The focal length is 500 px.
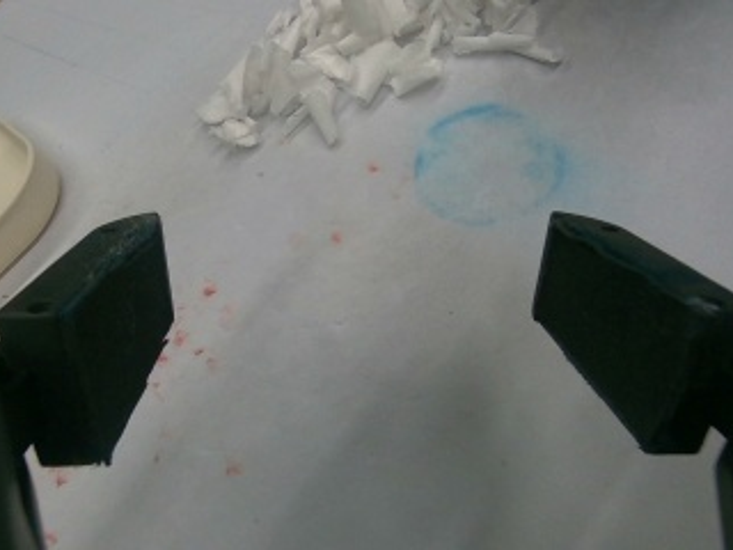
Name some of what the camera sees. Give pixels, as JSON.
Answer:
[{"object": "faint blue ring", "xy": [491, 163]}]

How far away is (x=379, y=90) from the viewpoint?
188 millimetres

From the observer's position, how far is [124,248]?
0.286ft

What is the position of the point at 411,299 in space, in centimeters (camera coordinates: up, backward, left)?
(-0.7, -14.4, -1.2)

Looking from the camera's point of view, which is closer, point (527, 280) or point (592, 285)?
point (592, 285)

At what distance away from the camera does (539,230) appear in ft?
0.476

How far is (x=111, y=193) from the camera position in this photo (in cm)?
20.0

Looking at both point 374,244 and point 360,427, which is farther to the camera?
point 374,244

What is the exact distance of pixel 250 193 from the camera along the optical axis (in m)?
0.180

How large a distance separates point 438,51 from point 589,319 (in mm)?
139

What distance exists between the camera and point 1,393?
63 millimetres

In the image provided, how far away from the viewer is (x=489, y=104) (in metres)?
0.173

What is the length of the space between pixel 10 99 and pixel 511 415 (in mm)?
305

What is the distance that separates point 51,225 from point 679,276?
0.714ft

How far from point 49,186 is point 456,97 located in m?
0.168

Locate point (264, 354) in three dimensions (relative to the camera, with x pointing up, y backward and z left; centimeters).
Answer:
(-2.3, -14.6, 3.0)

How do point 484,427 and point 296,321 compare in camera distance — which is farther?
point 296,321

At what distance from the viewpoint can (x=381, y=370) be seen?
0.135 meters
